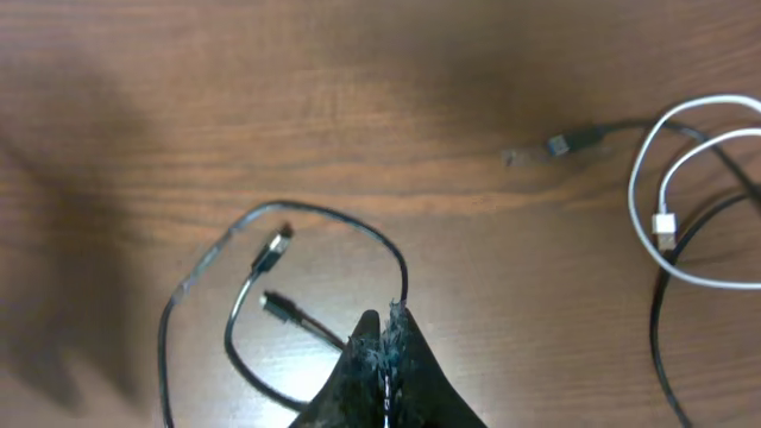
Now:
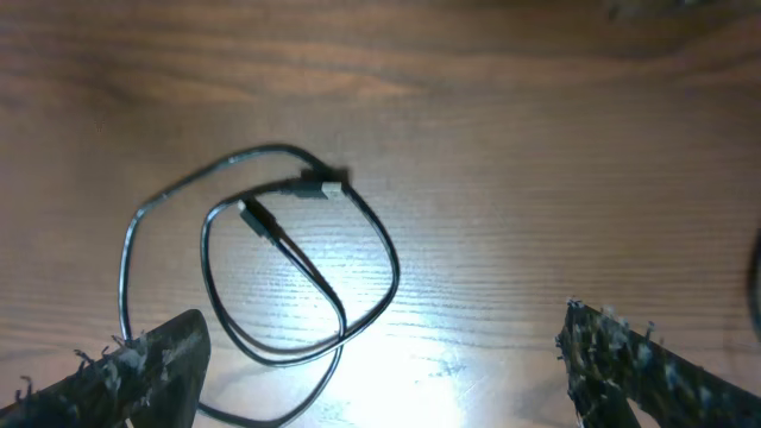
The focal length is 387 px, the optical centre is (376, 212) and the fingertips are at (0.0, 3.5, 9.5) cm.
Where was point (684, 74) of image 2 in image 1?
[567, 201]
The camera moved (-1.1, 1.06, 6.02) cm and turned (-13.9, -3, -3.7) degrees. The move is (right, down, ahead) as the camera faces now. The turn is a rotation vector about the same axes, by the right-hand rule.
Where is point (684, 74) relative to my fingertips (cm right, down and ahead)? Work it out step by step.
Match in image 1: (567, 201)
Lens distortion: small
Without the rotation = (567, 201) rotated by (13.9, 3, 3.7) degrees = (604, 117)
Parallax in x = 604 − 684 = -80 px
Pixels from centre = 604 − 376 = 228 px
Depth = (focal length × move right − pixels from centre × move ahead) ÷ parallax = (387 × (-1.1) − 228 × 6.02) ÷ (-80) = (-425.7 − 1372.56) ÷ (-80) = -1798.26 ÷ (-80) = 22.5 cm
Right of the camera ≈ 18.1 cm
Down from the camera ≈ -8.1 cm
From the fingertips = (right, down, depth) − fingertips = (18.1, -8.1, 22.5) − (0.0, 3.5, 9.5) = (18.1, -11.6, 13.0) cm
Between the fingers? no
